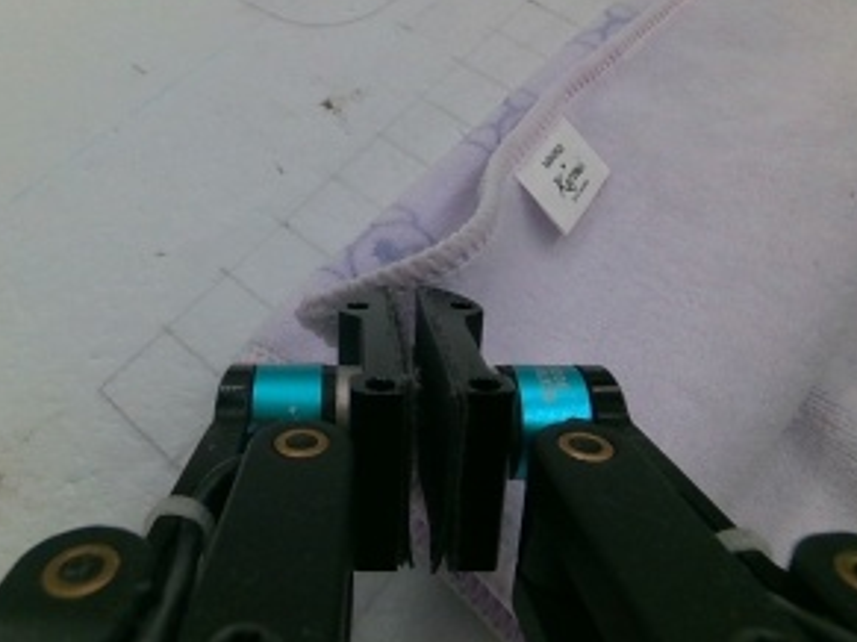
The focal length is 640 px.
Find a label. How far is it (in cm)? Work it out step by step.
Location: (563, 184)
Opposite edges: (540, 152), (590, 201)
Size in pixels = √((590 − 540)² + (201 − 152)²) = 70 px
True size ≈ 1.8 cm
Distance from the camera = focal length × true size ÷ size in pixels = 640 × 1.8 ÷ 70 = 16.5 cm
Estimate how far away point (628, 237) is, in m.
0.160
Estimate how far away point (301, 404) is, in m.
0.085
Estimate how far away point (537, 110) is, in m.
0.178
